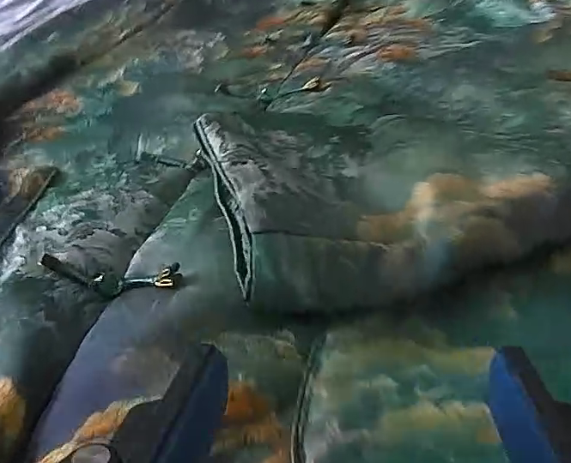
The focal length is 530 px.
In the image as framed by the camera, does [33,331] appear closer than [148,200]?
Yes

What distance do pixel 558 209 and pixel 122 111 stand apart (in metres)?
0.302

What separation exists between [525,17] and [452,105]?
16.9 centimetres

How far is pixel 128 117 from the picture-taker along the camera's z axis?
0.360 m

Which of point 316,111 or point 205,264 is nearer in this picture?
point 205,264

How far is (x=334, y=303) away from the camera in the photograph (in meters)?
0.187

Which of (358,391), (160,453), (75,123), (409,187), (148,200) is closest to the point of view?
(160,453)

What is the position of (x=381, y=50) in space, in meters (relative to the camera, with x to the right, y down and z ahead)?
(0.070, -0.135, 0.373)

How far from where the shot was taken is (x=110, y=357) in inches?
7.68

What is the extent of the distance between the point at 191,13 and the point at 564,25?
36.4 centimetres

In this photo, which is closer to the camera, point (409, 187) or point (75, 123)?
point (409, 187)

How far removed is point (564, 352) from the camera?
0.160 metres

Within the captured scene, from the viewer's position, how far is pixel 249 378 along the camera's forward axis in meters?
0.178

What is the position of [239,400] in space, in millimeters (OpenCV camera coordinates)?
(-16, 57, 173)

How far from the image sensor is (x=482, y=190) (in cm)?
19.2

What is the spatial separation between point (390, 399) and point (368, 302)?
39 millimetres

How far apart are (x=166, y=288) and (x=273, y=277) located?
58 mm

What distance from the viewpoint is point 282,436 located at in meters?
0.162

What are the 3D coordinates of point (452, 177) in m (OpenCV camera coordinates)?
(0.066, -0.021, 0.202)

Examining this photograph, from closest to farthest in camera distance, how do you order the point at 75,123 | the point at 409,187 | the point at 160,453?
the point at 160,453 → the point at 409,187 → the point at 75,123

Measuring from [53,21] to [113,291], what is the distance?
504 millimetres

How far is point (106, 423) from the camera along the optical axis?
6.78 inches

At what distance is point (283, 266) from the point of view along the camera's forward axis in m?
0.182
